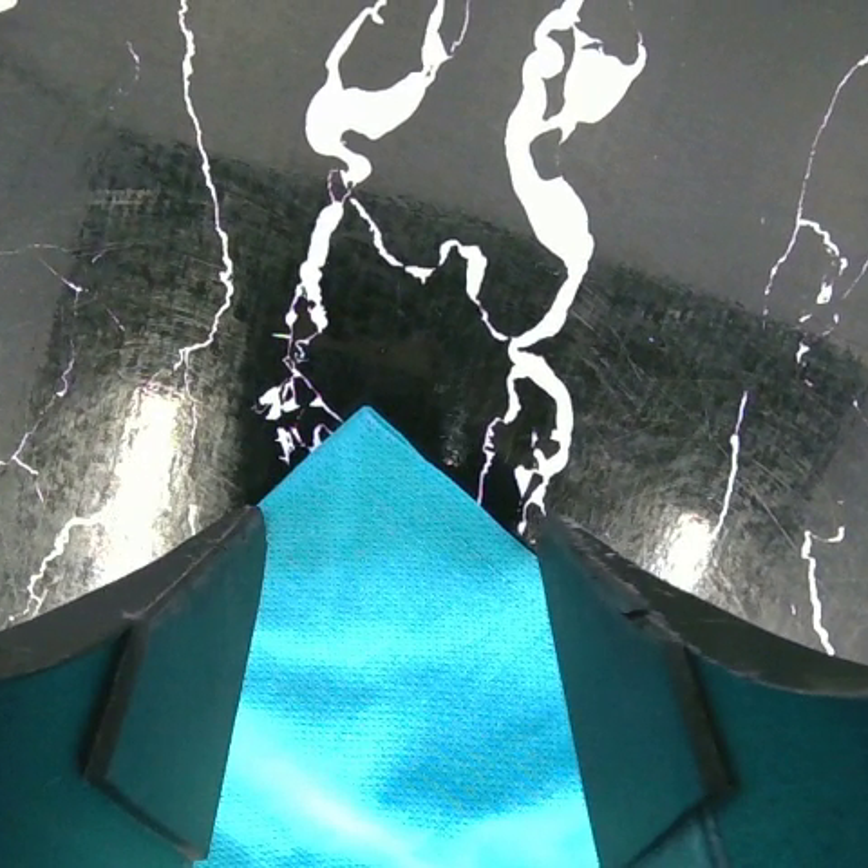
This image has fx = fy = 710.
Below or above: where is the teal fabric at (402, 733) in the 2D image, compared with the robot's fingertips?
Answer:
below
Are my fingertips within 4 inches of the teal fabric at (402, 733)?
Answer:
yes
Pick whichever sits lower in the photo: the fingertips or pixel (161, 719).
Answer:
pixel (161, 719)
